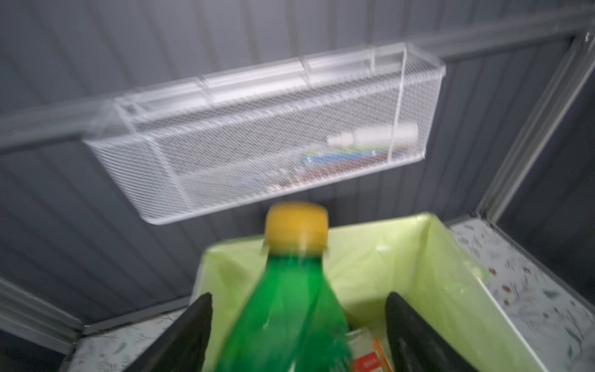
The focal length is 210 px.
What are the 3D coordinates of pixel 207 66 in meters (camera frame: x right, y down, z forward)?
(-0.124, -0.154, 0.286)

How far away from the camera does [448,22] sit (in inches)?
12.65

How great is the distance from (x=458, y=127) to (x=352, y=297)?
400 millimetres

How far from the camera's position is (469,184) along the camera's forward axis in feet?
1.874

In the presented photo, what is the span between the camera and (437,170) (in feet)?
1.669

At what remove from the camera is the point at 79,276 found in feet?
1.492

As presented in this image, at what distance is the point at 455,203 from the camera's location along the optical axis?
0.609 metres

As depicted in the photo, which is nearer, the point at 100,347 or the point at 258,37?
the point at 258,37

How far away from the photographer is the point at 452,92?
0.396 meters

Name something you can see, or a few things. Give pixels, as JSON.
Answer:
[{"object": "green plastic bottle", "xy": [289, 309]}]

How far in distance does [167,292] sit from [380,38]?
0.707 metres

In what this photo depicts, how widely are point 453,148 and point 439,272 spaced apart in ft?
1.164

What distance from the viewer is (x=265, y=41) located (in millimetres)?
284

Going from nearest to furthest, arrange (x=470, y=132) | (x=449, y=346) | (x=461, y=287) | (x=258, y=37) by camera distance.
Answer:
1. (x=449, y=346)
2. (x=461, y=287)
3. (x=258, y=37)
4. (x=470, y=132)

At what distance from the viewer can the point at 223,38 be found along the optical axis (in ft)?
0.894

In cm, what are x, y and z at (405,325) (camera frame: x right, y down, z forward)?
(4.0, 4.8, 7.7)

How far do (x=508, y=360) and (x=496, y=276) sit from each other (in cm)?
44.9

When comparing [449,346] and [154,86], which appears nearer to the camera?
[449,346]
